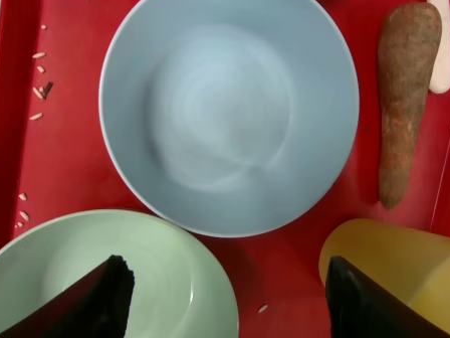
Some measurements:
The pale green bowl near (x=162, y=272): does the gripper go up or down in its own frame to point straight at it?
To aim directly at the pale green bowl near (x=162, y=272), the end effector must shift, in its own frame, down.
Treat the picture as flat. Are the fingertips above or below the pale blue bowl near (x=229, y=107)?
In the picture, the fingertips are below the pale blue bowl near (x=229, y=107).
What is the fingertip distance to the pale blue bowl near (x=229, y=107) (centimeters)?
The gap from the gripper tips to the pale blue bowl near (x=229, y=107) is around 11.6 centimeters.
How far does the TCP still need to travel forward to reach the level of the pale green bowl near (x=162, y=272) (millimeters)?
The fingertips would draw level with the pale green bowl near (x=162, y=272) after a forward move of 72 millimeters.
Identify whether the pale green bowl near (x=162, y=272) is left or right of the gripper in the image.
In the photo, the pale green bowl near (x=162, y=272) is found to the left of the gripper.
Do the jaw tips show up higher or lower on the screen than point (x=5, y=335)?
The jaw tips are higher in the photo.
